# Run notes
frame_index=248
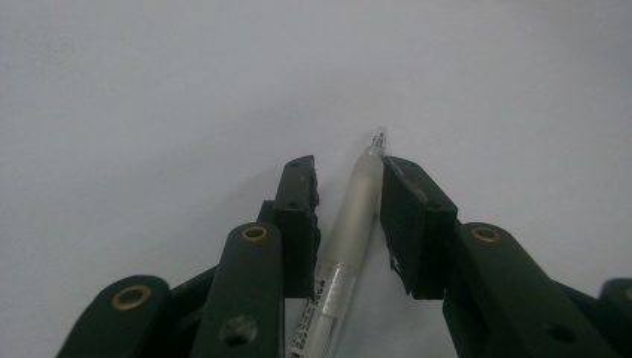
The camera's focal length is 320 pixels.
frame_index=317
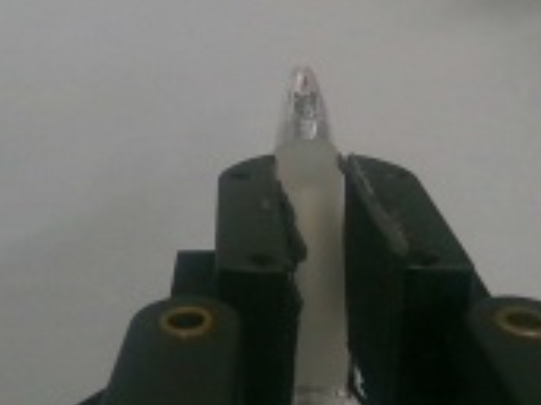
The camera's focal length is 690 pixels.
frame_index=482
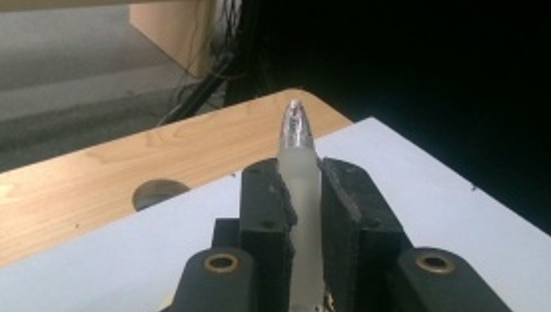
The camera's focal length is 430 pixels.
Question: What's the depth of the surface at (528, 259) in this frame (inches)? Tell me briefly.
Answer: Somewhere near 14.2 inches.

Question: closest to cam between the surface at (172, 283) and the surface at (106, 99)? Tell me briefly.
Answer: The surface at (172, 283) is the nearer one.

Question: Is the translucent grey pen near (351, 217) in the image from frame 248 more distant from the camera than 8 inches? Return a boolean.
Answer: false

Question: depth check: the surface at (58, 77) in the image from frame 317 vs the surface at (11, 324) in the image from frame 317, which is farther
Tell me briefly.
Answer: Probably the surface at (58, 77) in the image from frame 317.

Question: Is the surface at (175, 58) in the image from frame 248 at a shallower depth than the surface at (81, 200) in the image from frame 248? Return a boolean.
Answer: false

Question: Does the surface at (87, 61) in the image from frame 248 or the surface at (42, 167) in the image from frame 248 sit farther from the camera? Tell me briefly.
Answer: the surface at (87, 61) in the image from frame 248

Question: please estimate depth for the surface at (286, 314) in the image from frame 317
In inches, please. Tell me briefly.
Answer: About 3.1 inches.

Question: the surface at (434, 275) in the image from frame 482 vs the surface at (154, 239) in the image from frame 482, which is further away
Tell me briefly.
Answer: The surface at (154, 239) in the image from frame 482 is further away.

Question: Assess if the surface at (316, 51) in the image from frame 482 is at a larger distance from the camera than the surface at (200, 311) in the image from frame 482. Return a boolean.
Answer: true

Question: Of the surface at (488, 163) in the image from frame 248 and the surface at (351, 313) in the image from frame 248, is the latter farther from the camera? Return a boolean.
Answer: false

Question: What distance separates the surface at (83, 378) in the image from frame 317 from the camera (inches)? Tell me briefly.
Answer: The camera is 4.9 inches from the surface at (83, 378) in the image from frame 317.

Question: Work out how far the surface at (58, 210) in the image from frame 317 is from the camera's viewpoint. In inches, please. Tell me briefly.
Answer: About 5.7 inches.

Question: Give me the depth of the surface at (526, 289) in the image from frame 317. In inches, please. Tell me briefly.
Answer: Roughly 6.3 inches from the viewpoint.

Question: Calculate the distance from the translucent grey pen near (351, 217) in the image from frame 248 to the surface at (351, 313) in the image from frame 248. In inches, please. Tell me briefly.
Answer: Close to 1.1 inches.

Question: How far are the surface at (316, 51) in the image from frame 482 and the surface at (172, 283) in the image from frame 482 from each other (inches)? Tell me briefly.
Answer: The distance is about 41.4 inches.

